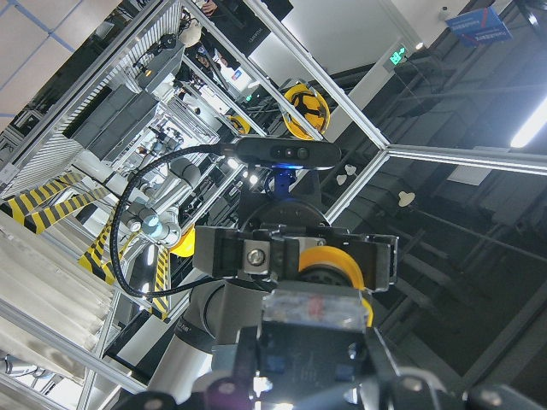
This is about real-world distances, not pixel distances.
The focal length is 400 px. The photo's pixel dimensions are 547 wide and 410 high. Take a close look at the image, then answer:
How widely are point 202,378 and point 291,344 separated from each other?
0.108ft

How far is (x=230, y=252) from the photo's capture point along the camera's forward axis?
218 mm

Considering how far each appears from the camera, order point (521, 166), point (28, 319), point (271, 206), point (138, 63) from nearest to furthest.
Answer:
point (271, 206)
point (521, 166)
point (28, 319)
point (138, 63)

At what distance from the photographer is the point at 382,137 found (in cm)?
134.0

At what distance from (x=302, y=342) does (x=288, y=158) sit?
20.5 centimetres

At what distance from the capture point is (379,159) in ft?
4.535

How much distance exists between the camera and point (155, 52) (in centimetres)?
207.6

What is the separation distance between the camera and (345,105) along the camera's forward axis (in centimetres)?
128.5

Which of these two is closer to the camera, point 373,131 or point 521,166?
point 521,166

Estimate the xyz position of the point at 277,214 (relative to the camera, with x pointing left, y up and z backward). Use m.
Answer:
(-0.001, -0.006, -0.299)

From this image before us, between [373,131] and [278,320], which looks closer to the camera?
[278,320]

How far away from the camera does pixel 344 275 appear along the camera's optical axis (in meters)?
0.179

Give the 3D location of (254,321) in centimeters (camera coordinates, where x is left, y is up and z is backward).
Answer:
(2.2, -11.7, -40.5)

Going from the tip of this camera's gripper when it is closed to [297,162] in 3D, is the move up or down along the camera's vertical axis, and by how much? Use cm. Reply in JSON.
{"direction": "up", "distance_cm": 9.3}

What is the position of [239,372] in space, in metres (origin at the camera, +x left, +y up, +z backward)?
(0.011, -0.049, -0.117)

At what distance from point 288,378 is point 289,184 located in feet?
0.690

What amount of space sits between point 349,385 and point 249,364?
31 millimetres

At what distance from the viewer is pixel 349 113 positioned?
130.0cm

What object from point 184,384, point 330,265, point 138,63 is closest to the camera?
point 330,265

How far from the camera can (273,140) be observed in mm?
323

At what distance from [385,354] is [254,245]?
0.316 ft

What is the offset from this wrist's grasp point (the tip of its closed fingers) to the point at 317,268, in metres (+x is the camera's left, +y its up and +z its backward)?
(-0.007, 0.029, -0.020)

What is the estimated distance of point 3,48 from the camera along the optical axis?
748 millimetres

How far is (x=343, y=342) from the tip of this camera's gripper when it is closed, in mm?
33

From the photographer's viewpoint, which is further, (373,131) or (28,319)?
(373,131)

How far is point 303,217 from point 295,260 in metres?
0.113

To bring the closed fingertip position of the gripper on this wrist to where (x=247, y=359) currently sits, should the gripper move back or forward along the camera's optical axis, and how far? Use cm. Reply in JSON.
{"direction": "back", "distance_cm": 3.2}
